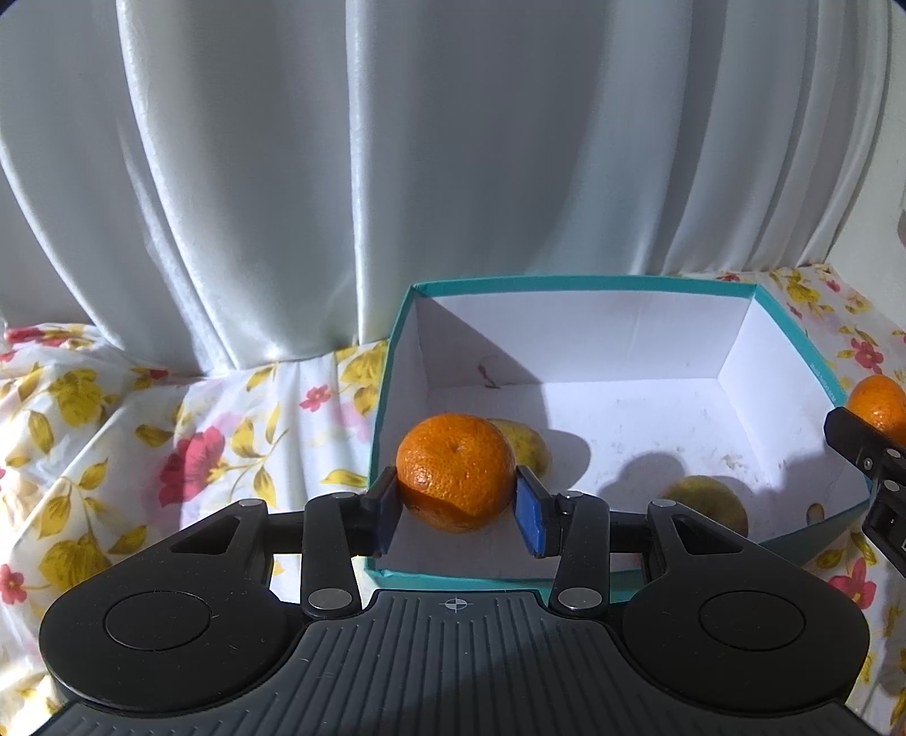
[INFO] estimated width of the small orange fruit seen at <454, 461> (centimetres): 4
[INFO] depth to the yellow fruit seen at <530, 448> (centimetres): 25
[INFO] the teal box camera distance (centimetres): 34
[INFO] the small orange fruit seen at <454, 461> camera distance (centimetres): 12
